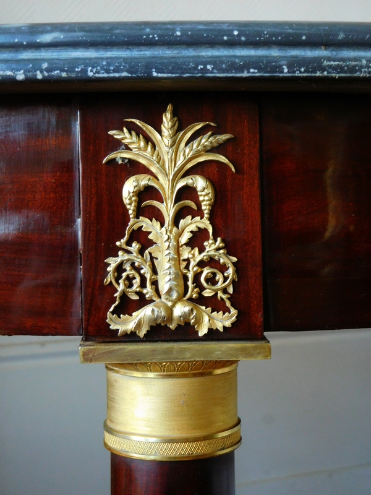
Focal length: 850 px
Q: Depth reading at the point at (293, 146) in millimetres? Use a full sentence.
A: The point at (293, 146) has a depth from the camera of 386mm.
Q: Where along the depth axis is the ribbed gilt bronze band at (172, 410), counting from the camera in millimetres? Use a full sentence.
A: The estimated depth of the ribbed gilt bronze band at (172, 410) from the camera is 395mm.
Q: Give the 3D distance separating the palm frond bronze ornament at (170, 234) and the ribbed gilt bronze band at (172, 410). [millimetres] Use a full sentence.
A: The actual distance between the palm frond bronze ornament at (170, 234) and the ribbed gilt bronze band at (172, 410) is close to 82mm.
